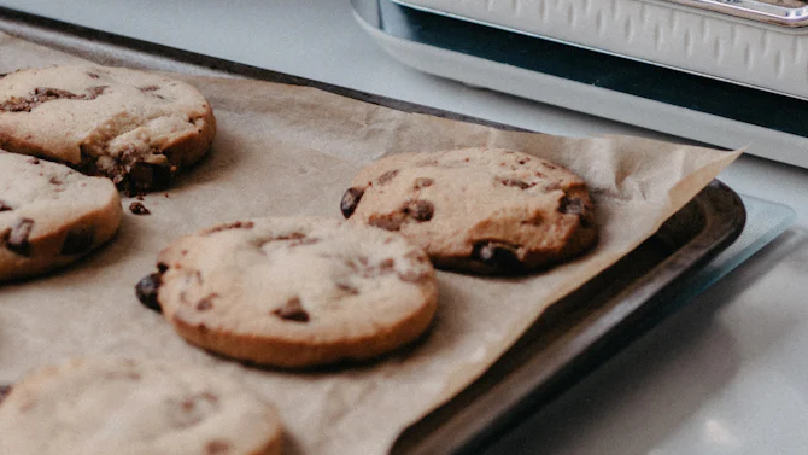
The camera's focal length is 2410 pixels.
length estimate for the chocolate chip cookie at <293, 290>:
7.8 centimeters.
